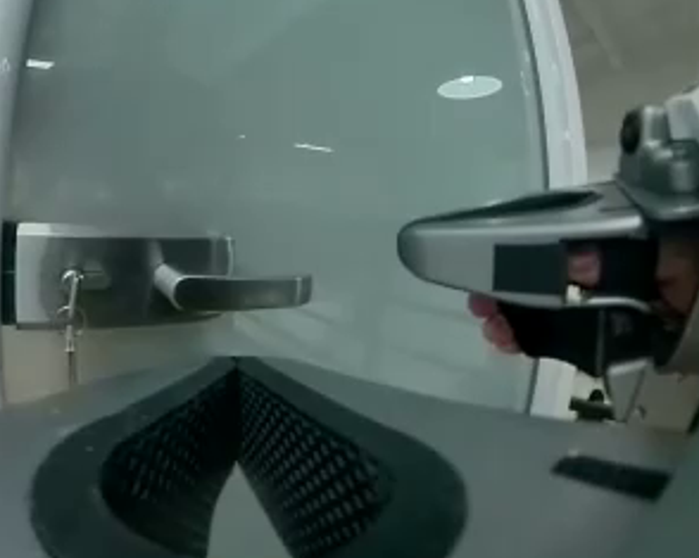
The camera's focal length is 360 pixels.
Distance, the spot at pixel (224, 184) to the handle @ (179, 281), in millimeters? 107 mm
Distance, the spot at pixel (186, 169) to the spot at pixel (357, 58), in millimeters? 233 mm
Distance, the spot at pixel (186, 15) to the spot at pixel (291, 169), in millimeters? 165 mm
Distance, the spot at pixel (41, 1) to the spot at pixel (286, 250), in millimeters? 289 mm
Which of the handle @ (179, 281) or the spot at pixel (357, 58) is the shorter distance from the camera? The handle @ (179, 281)
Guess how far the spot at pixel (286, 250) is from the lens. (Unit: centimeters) 31.8 cm
